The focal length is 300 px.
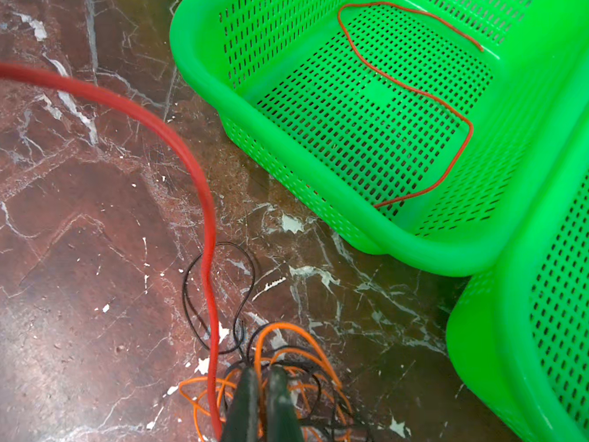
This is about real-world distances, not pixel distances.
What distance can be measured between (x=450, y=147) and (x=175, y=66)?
29.6 cm

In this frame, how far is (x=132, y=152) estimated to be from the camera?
0.845 feet

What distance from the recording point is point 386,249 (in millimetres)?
170

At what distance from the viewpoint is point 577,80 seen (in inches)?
9.69

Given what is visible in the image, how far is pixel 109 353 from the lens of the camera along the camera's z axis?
201 millimetres

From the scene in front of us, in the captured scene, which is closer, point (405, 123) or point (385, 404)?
point (385, 404)

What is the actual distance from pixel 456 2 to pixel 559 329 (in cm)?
34.2

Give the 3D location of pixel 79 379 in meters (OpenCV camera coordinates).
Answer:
(-0.148, 0.102, 0.192)

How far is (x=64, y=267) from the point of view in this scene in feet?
0.699

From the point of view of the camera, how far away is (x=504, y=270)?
16.6cm

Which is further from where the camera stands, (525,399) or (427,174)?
(427,174)

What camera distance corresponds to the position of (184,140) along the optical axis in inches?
10.72

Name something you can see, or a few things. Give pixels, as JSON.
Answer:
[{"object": "red cable", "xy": [211, 224]}]

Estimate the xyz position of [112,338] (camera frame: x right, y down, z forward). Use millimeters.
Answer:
(-132, 79, 205)

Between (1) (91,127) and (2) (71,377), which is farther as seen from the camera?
(1) (91,127)

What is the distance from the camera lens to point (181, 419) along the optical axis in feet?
0.650

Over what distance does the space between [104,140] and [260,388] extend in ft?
0.867

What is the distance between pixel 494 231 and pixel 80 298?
276mm
